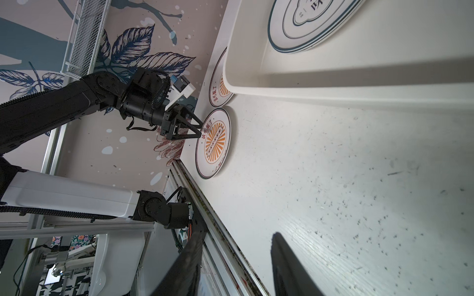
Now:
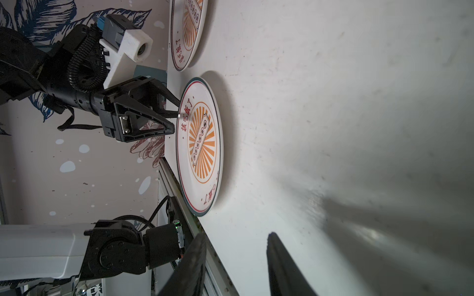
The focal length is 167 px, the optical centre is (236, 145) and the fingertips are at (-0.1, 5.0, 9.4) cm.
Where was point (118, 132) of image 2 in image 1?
[169, 134]
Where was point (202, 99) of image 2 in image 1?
[221, 119]
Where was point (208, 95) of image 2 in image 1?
[226, 118]
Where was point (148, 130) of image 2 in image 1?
[185, 134]
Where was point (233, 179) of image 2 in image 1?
[230, 163]
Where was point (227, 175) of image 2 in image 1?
[227, 161]
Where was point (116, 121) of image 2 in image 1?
[171, 127]
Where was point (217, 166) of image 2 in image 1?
[223, 155]
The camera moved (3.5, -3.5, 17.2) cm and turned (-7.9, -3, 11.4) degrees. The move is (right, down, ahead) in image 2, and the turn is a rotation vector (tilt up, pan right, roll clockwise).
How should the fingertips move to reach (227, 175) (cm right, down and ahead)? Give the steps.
Match in image 1: (227, 161)
Lens distortion: small, but non-square pixels can throw off triangulation
Estimated depth ≈ 19.0 cm
Right of the camera ≈ -1.0 cm
Down from the camera ≈ 3.2 cm
From the fingertips = (right, down, depth) - fingertips = (-1.0, 3.2, 19.0) - (-0.1, 5.0, 9.4) = (-0.9, -1.8, 9.6) cm
Would the fingertips close on that exact spot? no
